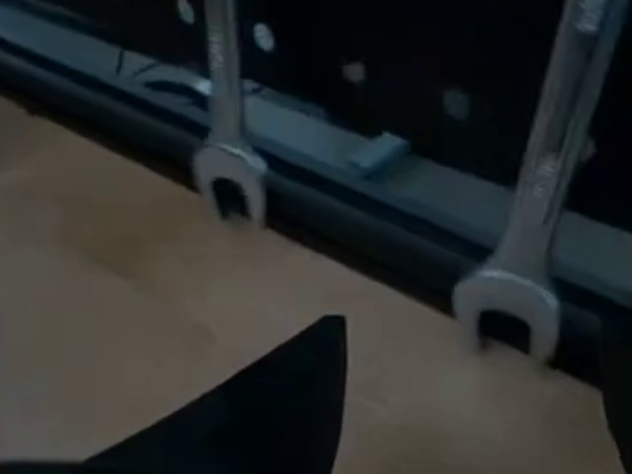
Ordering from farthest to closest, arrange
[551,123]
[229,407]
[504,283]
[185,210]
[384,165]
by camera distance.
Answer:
[185,210], [384,165], [504,283], [551,123], [229,407]

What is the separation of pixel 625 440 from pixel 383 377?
2.93 inches

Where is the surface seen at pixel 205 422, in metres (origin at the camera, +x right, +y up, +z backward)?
(-0.012, -0.021, -0.069)

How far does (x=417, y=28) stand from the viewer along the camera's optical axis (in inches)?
5.44

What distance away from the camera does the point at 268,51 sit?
176 millimetres

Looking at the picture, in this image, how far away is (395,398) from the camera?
0.150 m

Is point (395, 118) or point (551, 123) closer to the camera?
point (551, 123)

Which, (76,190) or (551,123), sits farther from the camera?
(76,190)

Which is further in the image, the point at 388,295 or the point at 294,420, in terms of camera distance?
the point at 388,295

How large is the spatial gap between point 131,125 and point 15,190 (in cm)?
4.5

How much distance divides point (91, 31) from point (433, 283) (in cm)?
16.0

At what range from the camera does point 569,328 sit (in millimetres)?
139

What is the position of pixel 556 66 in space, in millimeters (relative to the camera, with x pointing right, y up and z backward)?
(47, 33, -108)

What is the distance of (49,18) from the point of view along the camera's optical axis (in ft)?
0.809

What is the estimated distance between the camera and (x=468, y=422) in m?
0.143

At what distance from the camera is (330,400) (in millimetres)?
93

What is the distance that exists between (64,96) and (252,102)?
0.299 feet

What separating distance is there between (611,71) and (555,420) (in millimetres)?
85

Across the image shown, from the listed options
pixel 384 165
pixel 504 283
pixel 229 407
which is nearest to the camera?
pixel 229 407

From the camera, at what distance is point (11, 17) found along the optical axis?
0.263m

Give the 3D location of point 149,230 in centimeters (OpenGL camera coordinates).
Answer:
(-5.3, 0.2, -20.3)

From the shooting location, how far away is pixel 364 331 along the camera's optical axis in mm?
166

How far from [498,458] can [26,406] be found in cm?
11.8
